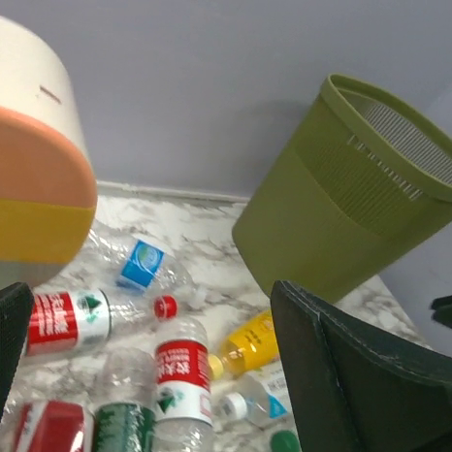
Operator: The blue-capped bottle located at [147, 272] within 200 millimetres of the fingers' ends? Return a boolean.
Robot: false
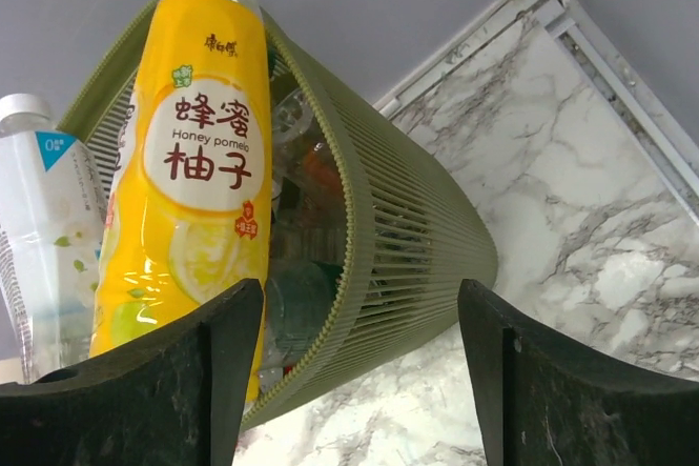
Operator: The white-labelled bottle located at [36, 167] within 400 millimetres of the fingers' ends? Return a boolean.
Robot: true
